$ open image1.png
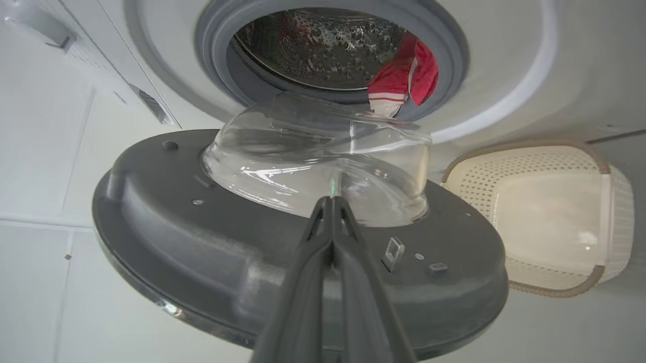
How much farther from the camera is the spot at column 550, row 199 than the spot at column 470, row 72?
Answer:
~204 millimetres
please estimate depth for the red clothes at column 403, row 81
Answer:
~399 millimetres
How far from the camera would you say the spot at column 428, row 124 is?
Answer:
~395 millimetres
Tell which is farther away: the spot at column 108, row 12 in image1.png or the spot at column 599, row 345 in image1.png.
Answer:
the spot at column 599, row 345 in image1.png
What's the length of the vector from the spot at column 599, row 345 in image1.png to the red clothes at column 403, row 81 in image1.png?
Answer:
~513 millimetres
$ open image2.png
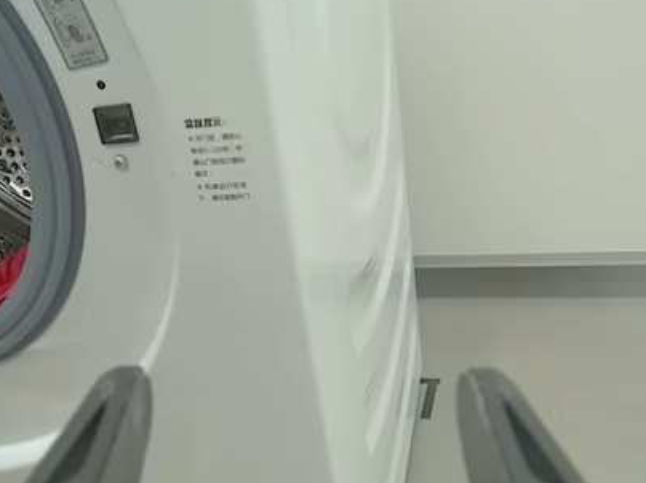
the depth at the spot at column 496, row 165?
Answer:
~1073 millimetres
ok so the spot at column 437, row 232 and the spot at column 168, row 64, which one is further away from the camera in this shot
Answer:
the spot at column 437, row 232
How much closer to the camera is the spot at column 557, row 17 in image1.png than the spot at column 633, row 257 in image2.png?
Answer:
924 millimetres
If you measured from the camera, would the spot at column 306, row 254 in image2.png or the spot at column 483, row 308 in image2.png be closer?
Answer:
the spot at column 306, row 254 in image2.png
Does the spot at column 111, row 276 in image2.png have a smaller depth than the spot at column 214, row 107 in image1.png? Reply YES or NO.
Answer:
NO
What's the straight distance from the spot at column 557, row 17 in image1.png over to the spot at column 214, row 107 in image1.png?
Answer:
~434 millimetres
